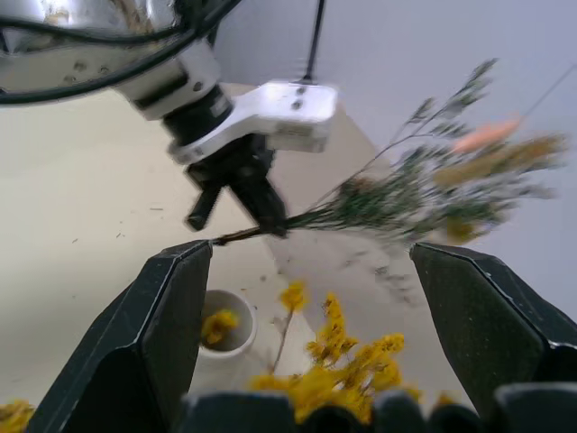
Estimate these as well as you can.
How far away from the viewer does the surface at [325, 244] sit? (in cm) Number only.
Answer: 54.8
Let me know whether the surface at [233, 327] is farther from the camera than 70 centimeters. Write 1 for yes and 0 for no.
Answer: 0
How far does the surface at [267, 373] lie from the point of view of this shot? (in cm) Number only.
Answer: 37.6
